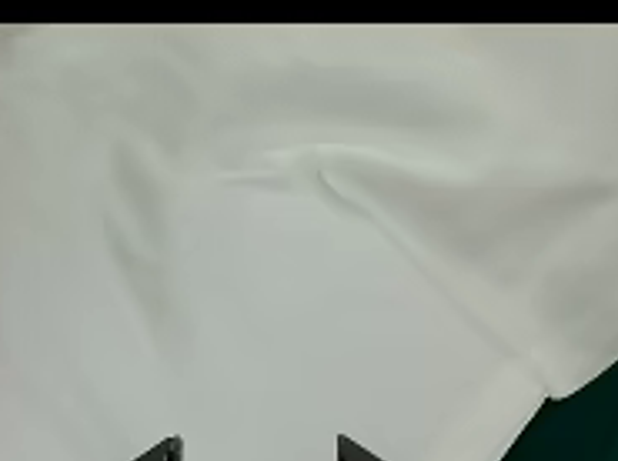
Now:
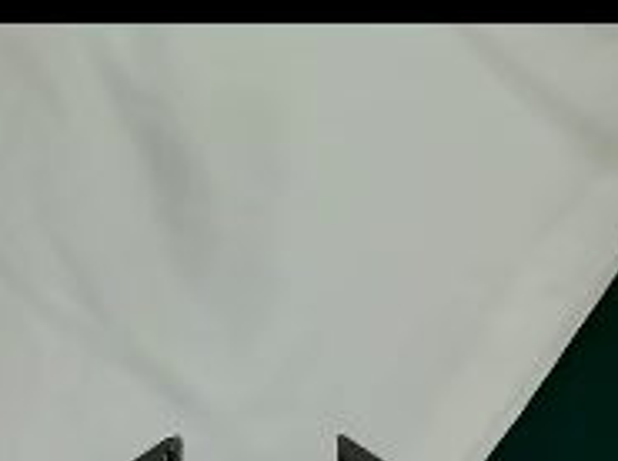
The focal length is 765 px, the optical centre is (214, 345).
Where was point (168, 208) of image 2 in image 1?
[171, 354]
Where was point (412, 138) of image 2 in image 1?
[368, 323]
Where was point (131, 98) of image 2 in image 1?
[144, 267]
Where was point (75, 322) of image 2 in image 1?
[88, 434]
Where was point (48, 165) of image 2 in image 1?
[72, 310]
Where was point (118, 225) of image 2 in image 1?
[129, 362]
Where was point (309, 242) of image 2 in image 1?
[284, 391]
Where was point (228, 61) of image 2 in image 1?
[224, 249]
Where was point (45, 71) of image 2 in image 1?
[74, 239]
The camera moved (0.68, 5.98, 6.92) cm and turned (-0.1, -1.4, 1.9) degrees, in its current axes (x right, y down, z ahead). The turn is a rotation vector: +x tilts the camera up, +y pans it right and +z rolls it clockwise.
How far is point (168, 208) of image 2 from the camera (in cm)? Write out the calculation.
In image 1: (171, 354)
Lens distortion: small
Without the rotation = (171, 354) rotated by (0.1, 1.4, -1.9) degrees = (190, 354)
Disparity in y = 354 - 208 = 146 px
Pixels from centre = 354 - 345 = 9 px
Depth = (focal length · move down - pixels from centre · move ahead) / disparity = (765 · 5.98 - 9 · 6.92) / 146 = (4574.7 - 62.28) / 146 = 4512.42 / 146 = 30.9 cm
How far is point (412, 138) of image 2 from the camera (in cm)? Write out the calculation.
In image 1: (368, 323)
Lens distortion: small
Without the rotation = (368, 323) rotated by (0.1, 1.4, -1.9) degrees = (387, 316)
Disparity in y = 316 - 138 = 178 px
Pixels from centre = 316 - 345 = -29 px
Depth = (focal length · move down - pixels from centre · move ahead) / disparity = (765 · 5.98 - (-29) · 6.92) / 178 = (4574.7 - (-200.68)) / 178 = 4775.38 / 178 = 26.8 cm
